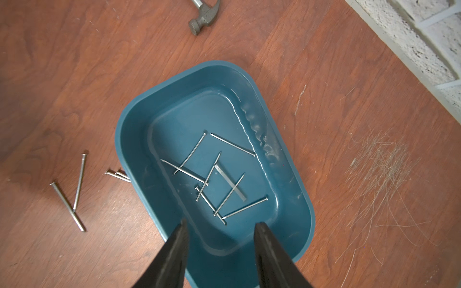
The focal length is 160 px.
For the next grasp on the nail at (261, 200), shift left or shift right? Right
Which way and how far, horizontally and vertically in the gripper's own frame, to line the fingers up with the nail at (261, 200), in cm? Right by 5.9cm / down by 10.4cm
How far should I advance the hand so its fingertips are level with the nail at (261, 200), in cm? Approximately 12.8cm
